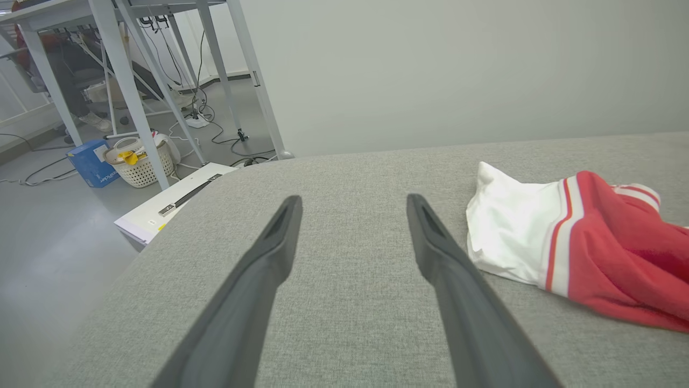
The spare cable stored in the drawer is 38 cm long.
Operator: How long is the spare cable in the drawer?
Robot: 38 cm
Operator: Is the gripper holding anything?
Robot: No, the gripper's fingers are open with nothing between them.
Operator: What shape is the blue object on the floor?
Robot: It is boxy, with flat sides and straight edges.
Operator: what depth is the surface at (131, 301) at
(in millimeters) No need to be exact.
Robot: 229
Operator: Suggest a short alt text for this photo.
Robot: Open gripper above a grey surface with crumpled cloth
